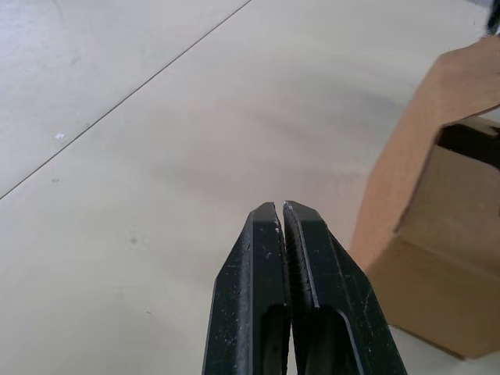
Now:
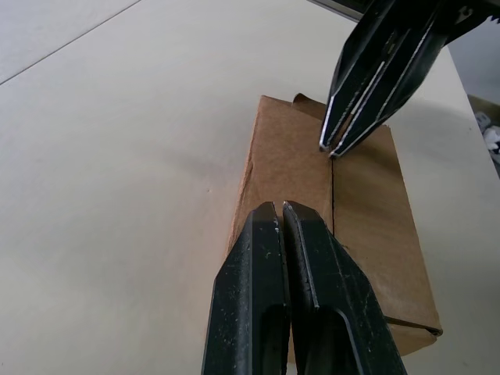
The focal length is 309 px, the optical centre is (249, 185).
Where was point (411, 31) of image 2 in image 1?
out of view
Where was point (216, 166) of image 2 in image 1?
[348, 159]
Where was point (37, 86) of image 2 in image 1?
[182, 76]
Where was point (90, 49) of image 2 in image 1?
[218, 44]
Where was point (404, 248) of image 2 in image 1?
out of view
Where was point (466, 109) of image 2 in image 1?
out of view
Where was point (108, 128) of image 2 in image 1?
[248, 118]
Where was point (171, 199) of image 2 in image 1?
[315, 186]
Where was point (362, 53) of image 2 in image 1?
moved
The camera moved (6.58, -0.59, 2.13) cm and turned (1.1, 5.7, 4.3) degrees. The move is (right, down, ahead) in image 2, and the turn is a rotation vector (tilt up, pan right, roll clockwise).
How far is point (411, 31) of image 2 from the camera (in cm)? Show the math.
Match in image 1: out of view, so can't triangulate
Depth: about 11.2 cm
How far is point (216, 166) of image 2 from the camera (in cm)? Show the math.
Match in image 1: (348, 159)
Lens distortion: small
With the camera's turn undone = (348, 159) rotated by (-1.1, -5.7, -4.3) degrees = (313, 160)
Parallax in x = 313 - 216 = 97 px
Pixels from centre = 313 - 249 = 64 px
Depth = (focal length * move right - pixels from centre * move ahead) / parallax = (309 * 6.58 - 64 * 2.13) / 97 = (2033.22 - 136.32) / 97 = 1896.9 / 97 = 19.6 cm
